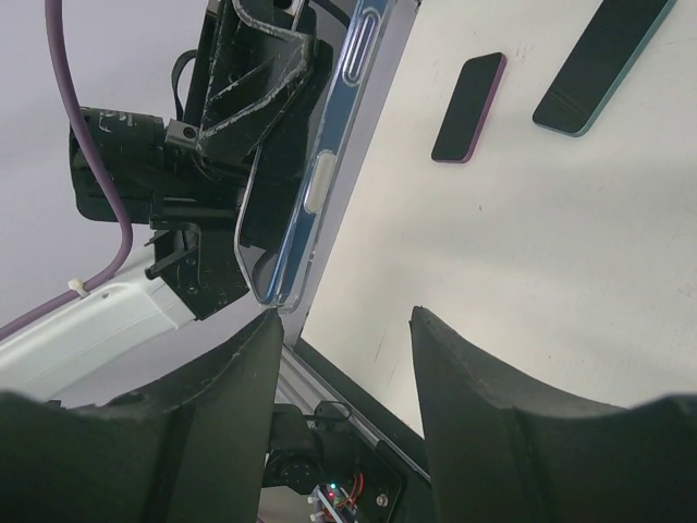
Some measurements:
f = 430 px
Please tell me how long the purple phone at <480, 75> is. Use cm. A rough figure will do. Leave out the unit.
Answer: 15
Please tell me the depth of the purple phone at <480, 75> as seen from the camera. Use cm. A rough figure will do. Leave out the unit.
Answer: 55
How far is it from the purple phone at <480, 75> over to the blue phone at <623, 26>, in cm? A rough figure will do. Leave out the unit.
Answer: 17
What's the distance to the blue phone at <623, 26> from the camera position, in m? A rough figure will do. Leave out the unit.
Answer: 0.41
